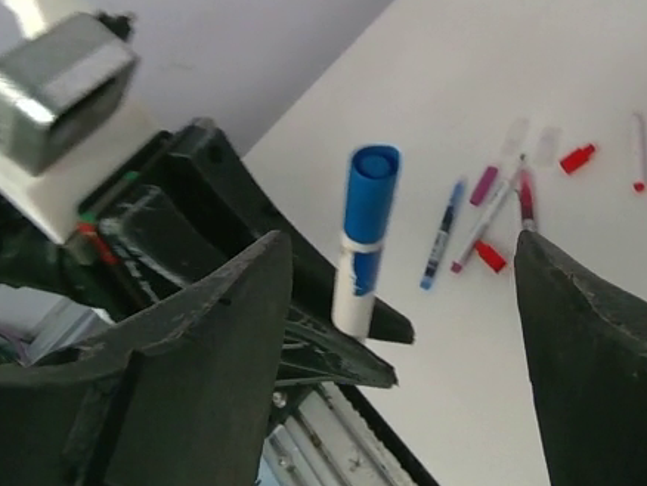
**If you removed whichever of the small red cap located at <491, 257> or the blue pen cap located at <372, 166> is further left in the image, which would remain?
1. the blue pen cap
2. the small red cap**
2

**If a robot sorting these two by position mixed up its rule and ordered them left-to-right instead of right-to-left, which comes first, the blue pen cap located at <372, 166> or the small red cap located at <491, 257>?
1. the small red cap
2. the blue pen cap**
2

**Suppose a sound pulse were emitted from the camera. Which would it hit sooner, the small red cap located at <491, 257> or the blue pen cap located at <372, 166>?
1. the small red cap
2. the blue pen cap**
2

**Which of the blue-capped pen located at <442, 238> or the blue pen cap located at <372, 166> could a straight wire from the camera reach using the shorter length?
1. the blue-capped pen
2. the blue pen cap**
2

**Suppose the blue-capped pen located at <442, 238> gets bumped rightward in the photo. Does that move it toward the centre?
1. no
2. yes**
1

